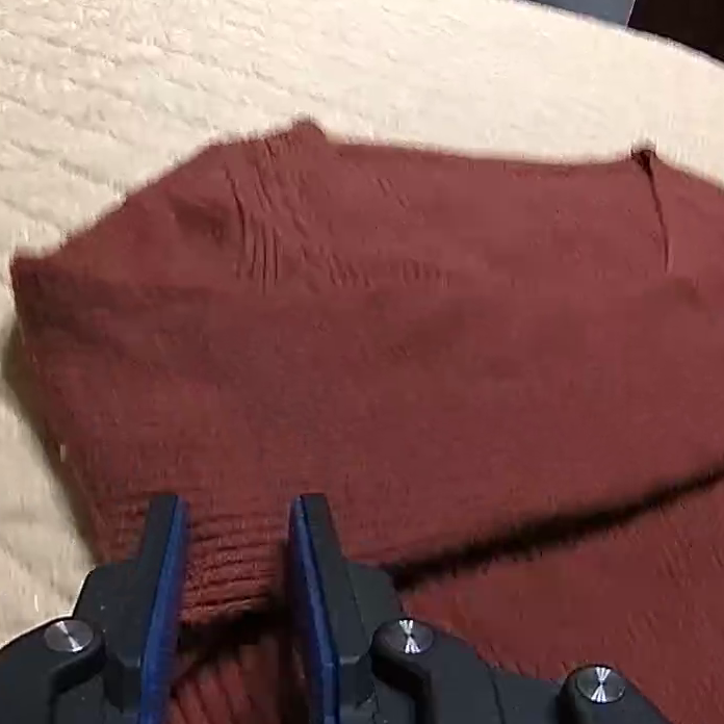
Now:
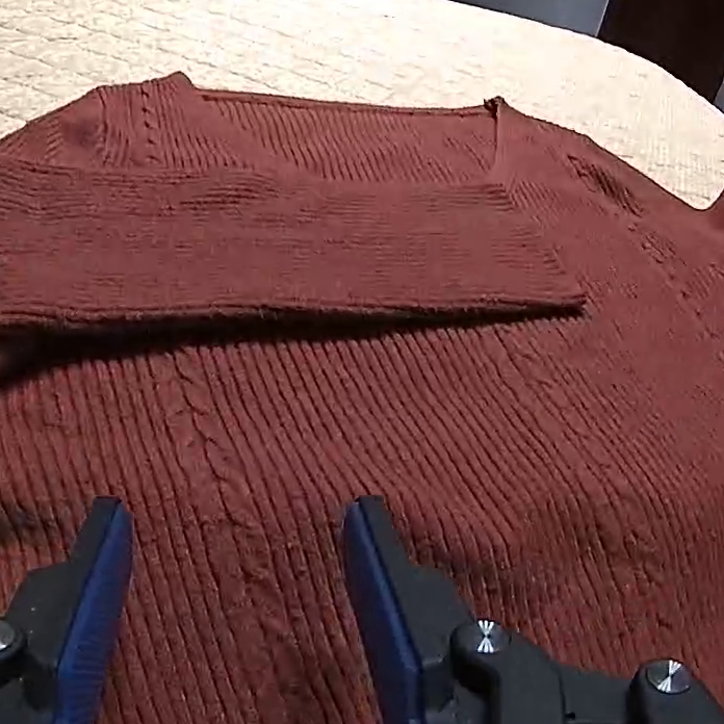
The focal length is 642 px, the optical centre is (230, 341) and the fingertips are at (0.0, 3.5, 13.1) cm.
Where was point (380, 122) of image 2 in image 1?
[548, 188]
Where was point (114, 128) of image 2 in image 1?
[251, 213]
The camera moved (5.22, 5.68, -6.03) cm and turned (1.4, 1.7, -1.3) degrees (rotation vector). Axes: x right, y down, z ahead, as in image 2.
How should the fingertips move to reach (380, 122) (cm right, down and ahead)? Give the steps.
In image 1: (548, 188)
Lens distortion: too large to triangulate
Depth ≈ 32.0 cm
Right of the camera ≈ 7.9 cm
Down from the camera ≈ -11.6 cm
Offset = (right, down, depth) - fingertips = (7.9, -11.6, 32.0) - (0.0, 3.5, 13.1) = (7.9, -15.1, 18.9) cm
Would closing now pinch that exact spot? no
